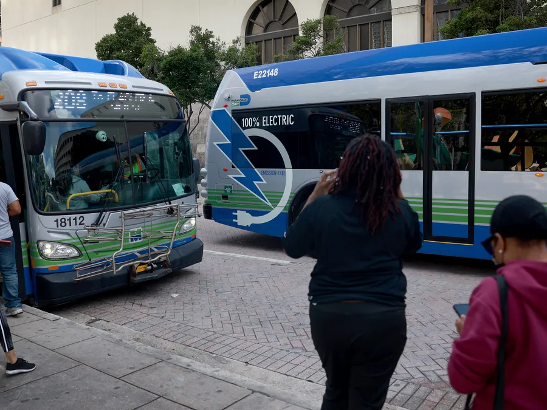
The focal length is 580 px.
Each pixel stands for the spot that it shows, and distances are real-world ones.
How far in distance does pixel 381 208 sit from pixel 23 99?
5.25 meters

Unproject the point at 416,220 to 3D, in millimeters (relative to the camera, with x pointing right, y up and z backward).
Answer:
(680, -75, -2746)

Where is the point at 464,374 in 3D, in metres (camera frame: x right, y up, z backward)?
(0.65, -0.58, -1.97)

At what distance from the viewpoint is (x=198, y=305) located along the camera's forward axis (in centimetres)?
710

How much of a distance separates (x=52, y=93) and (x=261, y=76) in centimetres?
453

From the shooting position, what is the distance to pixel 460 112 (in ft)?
26.9

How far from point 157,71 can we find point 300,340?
1900 cm

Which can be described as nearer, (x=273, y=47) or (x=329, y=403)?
(x=329, y=403)

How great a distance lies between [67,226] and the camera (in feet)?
21.8

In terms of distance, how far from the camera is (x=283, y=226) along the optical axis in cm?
1028

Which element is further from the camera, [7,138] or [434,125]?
[434,125]

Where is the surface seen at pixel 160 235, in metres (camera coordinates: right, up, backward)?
(-1.46, -0.39, -7.51)

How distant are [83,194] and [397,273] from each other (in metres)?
4.96

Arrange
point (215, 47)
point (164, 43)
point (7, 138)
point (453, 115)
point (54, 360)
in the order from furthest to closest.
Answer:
point (164, 43) > point (215, 47) > point (453, 115) > point (7, 138) > point (54, 360)

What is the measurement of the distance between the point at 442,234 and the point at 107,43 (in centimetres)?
2058

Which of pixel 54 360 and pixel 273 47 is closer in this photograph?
pixel 54 360

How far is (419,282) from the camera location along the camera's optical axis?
26.0 feet

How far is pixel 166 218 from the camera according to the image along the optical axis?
756cm

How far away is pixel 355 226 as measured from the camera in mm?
2620

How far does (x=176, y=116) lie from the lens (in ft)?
26.0

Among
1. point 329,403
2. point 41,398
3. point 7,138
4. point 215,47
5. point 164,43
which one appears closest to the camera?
point 329,403

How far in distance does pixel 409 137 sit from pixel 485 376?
7.09 metres

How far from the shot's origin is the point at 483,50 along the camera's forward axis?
25.9 feet
